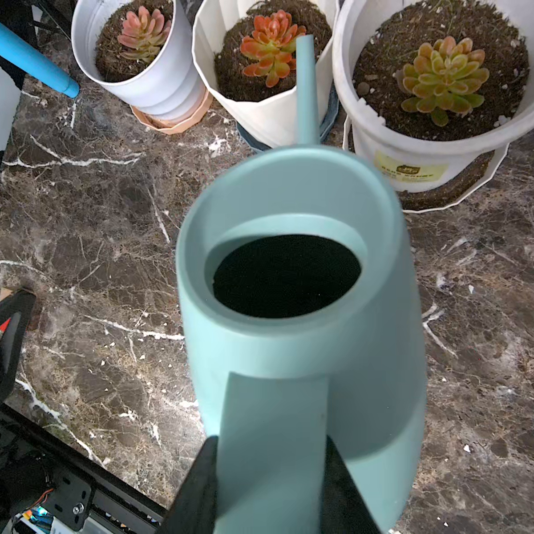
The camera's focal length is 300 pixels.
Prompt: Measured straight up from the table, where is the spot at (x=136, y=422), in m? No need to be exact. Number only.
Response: 0.00

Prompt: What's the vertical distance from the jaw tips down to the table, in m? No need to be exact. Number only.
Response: 0.28

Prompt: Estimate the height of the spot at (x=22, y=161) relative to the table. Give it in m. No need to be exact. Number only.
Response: 0.00

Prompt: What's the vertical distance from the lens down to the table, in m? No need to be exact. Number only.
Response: 0.37

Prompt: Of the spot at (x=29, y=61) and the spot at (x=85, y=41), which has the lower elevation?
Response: spot at (x=29, y=61)

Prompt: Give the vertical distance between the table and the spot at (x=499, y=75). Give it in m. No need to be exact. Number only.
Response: 0.09

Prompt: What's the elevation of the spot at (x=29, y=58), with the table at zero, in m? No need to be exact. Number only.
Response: 0.08

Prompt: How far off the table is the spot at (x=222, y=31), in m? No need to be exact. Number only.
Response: 0.10

